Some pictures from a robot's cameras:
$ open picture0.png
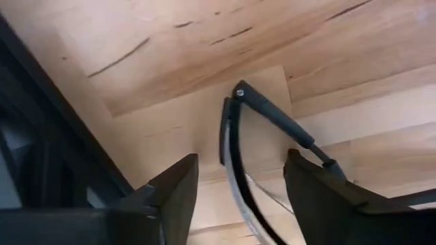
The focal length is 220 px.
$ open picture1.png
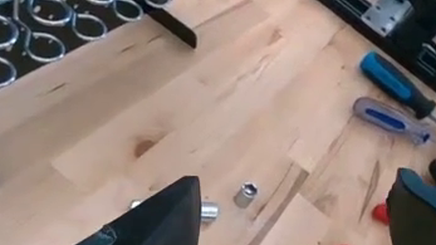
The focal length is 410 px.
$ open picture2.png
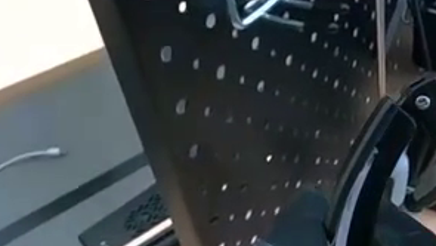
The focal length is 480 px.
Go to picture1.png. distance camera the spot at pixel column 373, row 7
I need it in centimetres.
66.6 centimetres.
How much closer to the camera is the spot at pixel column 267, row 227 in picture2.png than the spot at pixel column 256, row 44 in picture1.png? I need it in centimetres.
22.8 centimetres.
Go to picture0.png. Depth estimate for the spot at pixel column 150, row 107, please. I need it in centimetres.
9.8 centimetres.
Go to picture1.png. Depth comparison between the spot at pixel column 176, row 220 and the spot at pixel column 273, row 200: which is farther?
The spot at pixel column 273, row 200.
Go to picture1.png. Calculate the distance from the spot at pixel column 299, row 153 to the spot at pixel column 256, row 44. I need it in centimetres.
16.8 centimetres.
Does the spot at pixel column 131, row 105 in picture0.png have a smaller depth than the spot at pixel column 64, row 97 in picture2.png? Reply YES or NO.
YES.
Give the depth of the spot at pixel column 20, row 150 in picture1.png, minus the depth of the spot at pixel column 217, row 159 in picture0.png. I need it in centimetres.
22.6 centimetres.
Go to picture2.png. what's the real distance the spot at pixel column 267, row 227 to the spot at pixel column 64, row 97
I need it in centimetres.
205.5 centimetres.
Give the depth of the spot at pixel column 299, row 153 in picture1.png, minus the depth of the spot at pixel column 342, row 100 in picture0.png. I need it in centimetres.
35.2 centimetres.
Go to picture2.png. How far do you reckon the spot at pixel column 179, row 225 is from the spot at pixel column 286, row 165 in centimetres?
8.2 centimetres.
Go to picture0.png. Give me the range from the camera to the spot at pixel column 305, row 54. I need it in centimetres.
8.0 centimetres.
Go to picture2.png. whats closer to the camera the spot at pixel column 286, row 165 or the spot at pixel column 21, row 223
The spot at pixel column 286, row 165.
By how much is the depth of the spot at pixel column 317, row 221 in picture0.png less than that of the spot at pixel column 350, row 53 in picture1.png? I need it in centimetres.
52.1 centimetres.
